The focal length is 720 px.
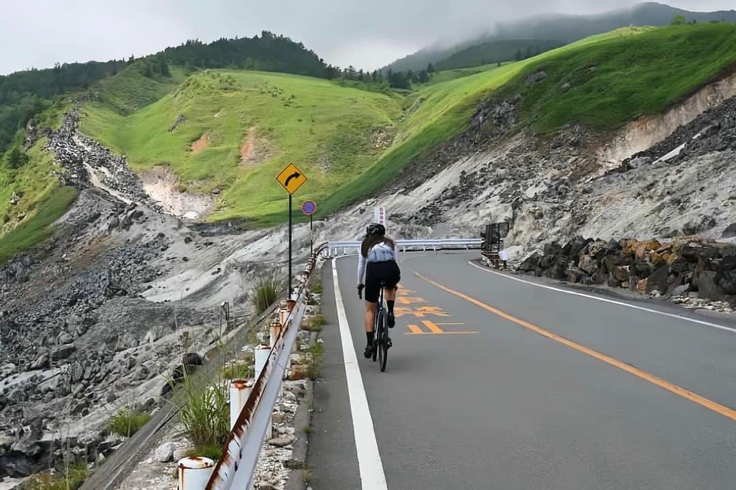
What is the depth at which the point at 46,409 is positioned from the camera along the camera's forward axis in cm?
1761

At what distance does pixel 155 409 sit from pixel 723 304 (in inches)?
436

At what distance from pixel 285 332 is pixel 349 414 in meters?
1.25

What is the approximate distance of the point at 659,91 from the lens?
2245 inches

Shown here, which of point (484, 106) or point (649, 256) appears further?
point (484, 106)

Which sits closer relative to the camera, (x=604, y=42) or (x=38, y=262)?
(x=38, y=262)

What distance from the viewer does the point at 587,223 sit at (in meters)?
30.5

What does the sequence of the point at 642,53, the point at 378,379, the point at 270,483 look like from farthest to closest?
the point at 642,53 → the point at 378,379 → the point at 270,483

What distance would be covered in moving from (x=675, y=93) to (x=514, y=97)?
16356 millimetres

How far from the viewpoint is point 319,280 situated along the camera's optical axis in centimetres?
2402

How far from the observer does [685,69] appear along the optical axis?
60281 mm

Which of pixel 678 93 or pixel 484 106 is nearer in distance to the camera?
pixel 678 93

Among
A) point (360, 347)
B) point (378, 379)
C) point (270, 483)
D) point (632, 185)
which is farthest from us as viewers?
point (632, 185)

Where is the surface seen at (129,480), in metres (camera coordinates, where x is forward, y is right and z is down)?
(5.02, -1.66, 1.64)

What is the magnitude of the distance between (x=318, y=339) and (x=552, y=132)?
48.9 metres

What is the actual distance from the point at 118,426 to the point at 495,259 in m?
24.5

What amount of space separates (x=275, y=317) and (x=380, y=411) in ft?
24.6

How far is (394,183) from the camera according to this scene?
69375 millimetres

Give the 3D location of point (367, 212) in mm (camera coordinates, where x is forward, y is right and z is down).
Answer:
(58344, -28, -2598)

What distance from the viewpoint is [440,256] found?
131 feet

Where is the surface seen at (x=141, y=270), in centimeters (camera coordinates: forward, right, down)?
(4525, -1425, 159)

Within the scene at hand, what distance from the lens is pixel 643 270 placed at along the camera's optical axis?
59.9ft

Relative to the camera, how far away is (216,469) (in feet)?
10.4
